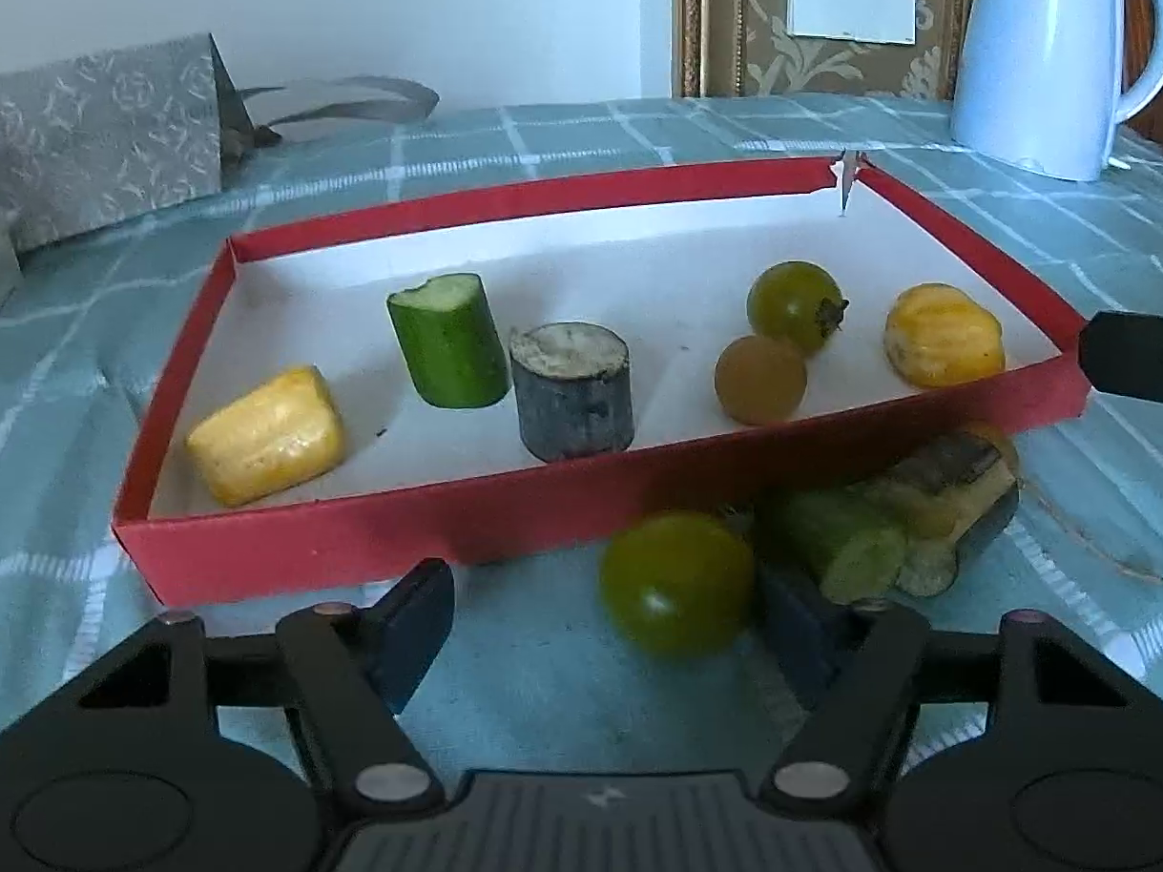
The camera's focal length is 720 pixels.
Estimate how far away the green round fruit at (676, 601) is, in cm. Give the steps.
Actual size ≈ 3.2 cm
Endpoints: (676, 511), (676, 654)
Apparent size = 654 - 511 = 143 px
Depth = focal length · actual size / apparent size = 720 · 3.2 / 143 = 16.1 cm
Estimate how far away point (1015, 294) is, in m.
0.256
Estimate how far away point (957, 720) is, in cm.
13.5
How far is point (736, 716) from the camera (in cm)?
14.7
